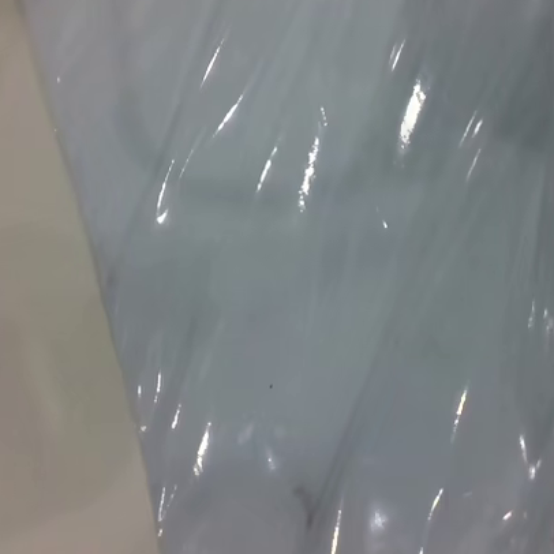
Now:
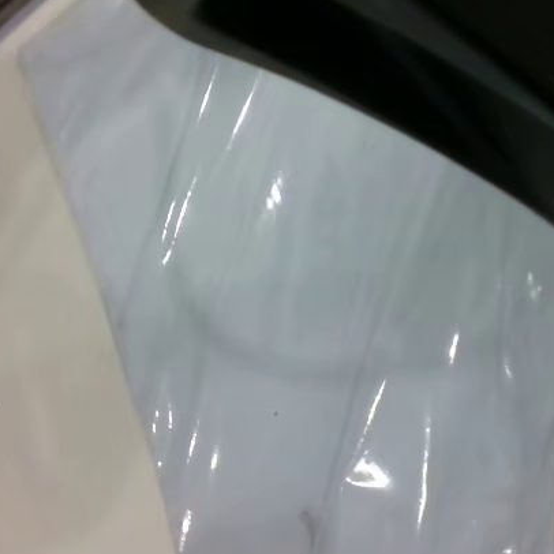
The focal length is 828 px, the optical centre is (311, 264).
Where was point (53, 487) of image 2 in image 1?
[51, 456]
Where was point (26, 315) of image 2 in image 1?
[26, 277]
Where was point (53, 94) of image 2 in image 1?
[60, 45]
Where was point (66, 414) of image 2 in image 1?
[66, 381]
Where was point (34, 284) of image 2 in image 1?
[35, 244]
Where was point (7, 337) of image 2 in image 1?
[5, 299]
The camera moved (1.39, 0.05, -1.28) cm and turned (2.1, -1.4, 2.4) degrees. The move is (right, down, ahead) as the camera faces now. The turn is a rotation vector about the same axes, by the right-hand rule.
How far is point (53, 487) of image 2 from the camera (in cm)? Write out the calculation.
Match in image 1: (51, 456)
Lens distortion: small
With the camera's turn undone = (51, 456) rotated by (-2.1, 1.4, -2.4) degrees = (80, 497)
Shift in x = 80 - 53 = 27 px
Pixels from centre = 80 - 311 = -231 px
Depth = (focal length * move right - pixels from centre * move ahead) / shift = (828 * 1.39 - (-231) * (-1.28)) / 27 = (1150.92 - 295.68) / 27 = 855.24 / 27 = 31.7 cm
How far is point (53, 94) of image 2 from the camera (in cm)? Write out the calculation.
Match in image 1: (60, 45)
Lens distortion: small
With the camera's turn undone = (60, 45) rotated by (-2.1, 1.4, -2.4) degrees = (76, 89)
Shift in x = 76 - 53 = 23 px
Pixels from centre = 76 - 311 = -235 px
Depth = (focal length * move right - pixels from centre * move ahead) / shift = (828 * 1.39 - (-235) * (-1.28)) / 23 = (1150.92 - 300.8) / 23 = 850.12 / 23 = 37.0 cm
